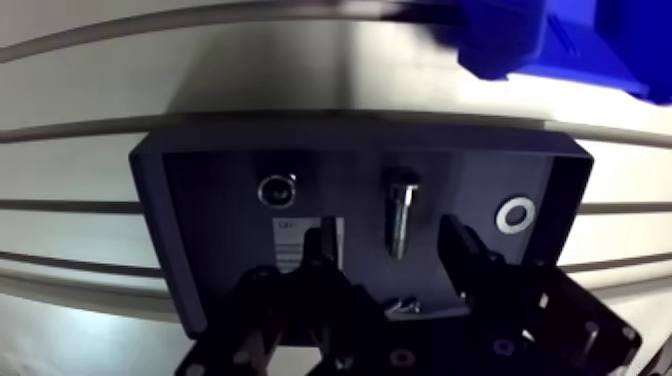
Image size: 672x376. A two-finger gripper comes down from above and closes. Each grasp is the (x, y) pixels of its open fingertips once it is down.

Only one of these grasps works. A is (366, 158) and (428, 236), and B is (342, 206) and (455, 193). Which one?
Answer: B

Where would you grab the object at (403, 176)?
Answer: [[363, 215], [432, 215]]

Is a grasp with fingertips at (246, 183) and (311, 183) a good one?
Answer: Yes

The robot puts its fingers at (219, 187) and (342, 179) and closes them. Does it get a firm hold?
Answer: Yes

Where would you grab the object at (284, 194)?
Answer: [[238, 173], [318, 191]]

